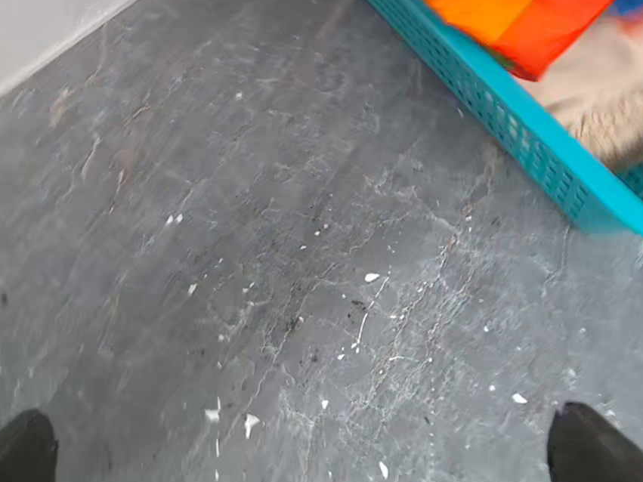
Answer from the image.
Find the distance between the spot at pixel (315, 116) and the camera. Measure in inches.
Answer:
15.2 in.
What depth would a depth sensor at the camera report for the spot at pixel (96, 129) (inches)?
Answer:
16.0 in.
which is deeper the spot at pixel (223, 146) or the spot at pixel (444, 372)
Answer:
The spot at pixel (223, 146).
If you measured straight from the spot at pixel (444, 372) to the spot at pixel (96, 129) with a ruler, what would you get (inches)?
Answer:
12.5 in.
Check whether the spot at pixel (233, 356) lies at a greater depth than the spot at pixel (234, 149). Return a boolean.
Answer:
False
